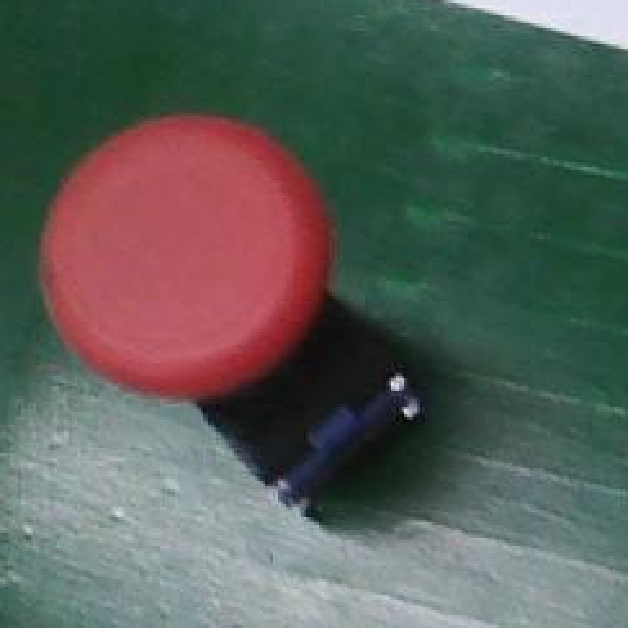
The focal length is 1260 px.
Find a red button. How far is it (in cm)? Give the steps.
Position in the image: (189, 248)
Opposite edges: (84, 359), (288, 155)
Apparent size = √((288 − 84)² + (359 − 155)²) = 288 px
Real size ≈ 3.7 cm
Distance from the camera = focal length × real size / apparent size = 1260 × 3.7 / 288 = 16.2 cm
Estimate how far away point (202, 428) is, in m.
0.23
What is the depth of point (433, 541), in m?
0.23
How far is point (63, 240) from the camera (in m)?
0.17
